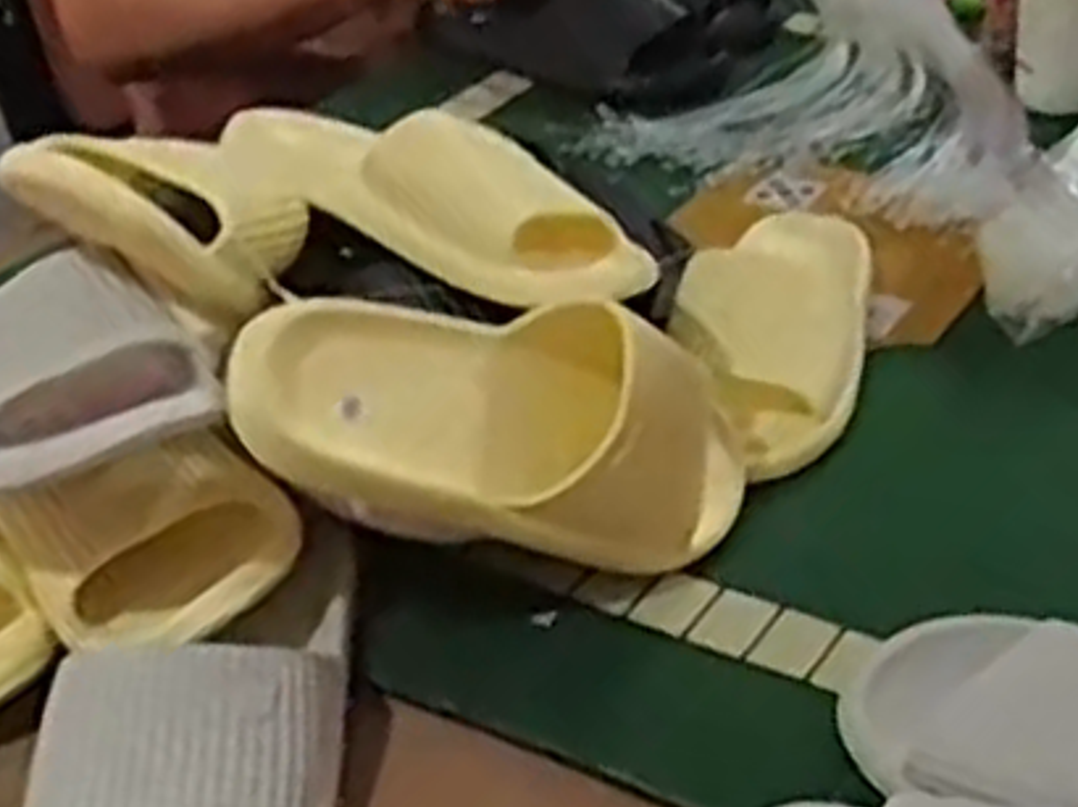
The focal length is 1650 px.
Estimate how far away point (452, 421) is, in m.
0.690
